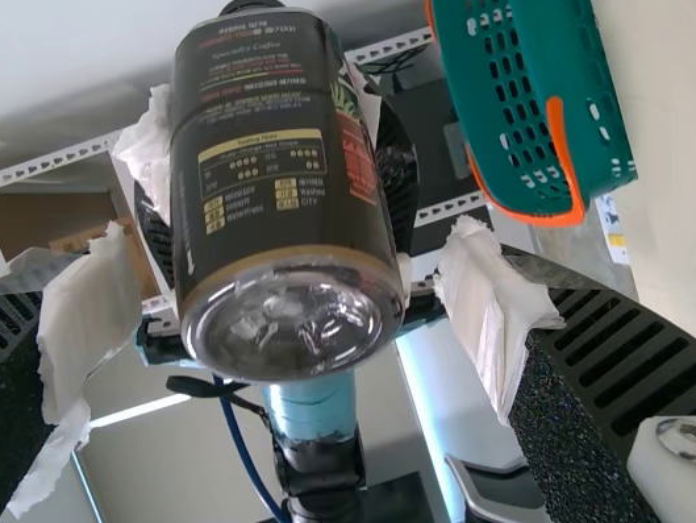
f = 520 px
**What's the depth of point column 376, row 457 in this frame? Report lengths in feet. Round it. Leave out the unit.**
8

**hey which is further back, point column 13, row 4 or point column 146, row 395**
point column 146, row 395

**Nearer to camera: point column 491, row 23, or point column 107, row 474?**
point column 491, row 23

